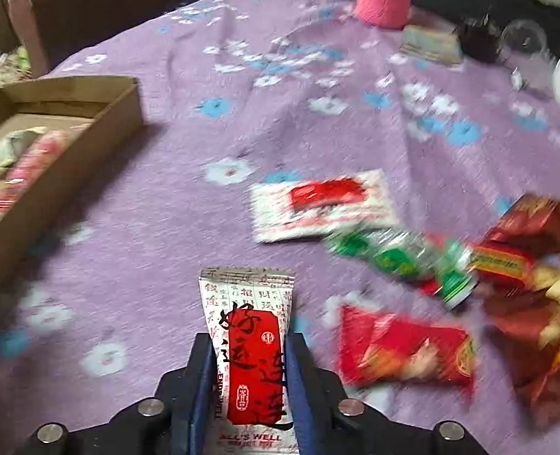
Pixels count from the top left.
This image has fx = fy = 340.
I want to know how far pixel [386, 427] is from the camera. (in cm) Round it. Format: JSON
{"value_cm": 7}

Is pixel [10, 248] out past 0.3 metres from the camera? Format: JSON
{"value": false}

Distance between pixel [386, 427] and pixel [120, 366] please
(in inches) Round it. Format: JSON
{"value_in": 4}

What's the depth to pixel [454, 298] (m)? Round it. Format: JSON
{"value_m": 0.13}

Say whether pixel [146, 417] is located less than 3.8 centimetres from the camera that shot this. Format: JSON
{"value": false}

